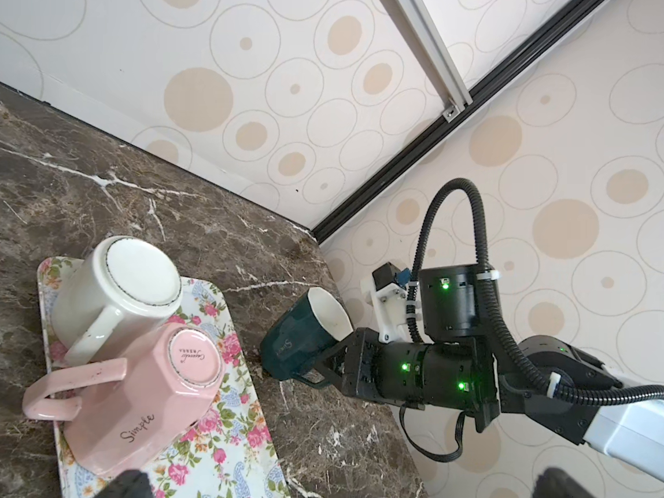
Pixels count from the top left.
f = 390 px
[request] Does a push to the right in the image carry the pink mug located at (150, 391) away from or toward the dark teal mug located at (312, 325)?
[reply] toward
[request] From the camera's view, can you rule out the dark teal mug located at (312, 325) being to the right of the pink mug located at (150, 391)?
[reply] no
